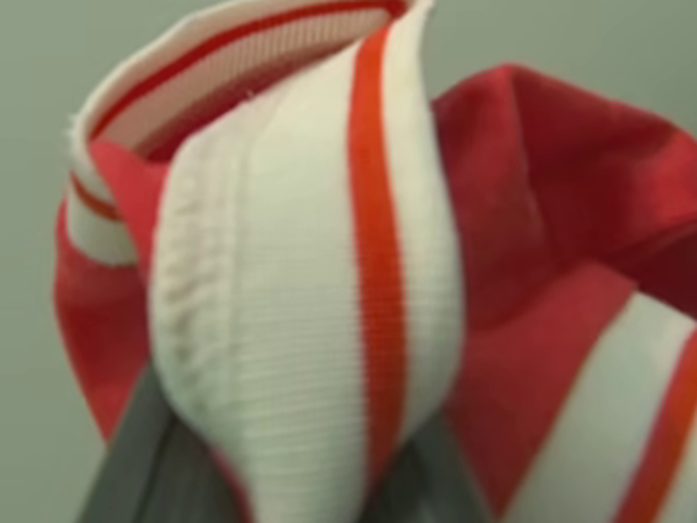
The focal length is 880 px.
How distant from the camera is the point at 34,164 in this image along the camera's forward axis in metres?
0.584

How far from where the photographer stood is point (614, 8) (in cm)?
106.1

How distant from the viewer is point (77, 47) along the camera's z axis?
2.034 feet

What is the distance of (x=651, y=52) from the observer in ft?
3.578

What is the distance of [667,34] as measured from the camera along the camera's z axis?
44.17 inches

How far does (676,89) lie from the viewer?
3.621 ft

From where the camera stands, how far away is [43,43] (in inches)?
23.72

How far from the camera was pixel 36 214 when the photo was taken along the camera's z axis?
1.899 feet
